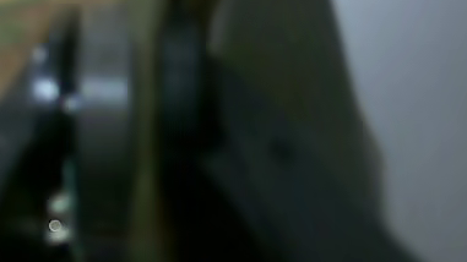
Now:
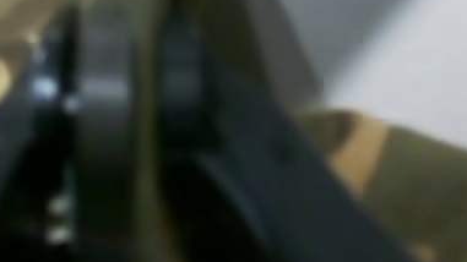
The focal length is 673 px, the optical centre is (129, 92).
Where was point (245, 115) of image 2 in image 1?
on the gripper
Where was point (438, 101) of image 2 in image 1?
out of view
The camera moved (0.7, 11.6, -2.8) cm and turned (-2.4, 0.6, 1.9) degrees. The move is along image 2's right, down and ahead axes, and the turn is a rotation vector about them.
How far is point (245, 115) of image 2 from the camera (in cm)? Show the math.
Match in image 1: it moves with the camera, so can't triangulate
Depth: about 9.1 cm
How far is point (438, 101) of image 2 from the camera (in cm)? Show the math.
Match in image 1: out of view, so can't triangulate
Depth: about 15.7 cm
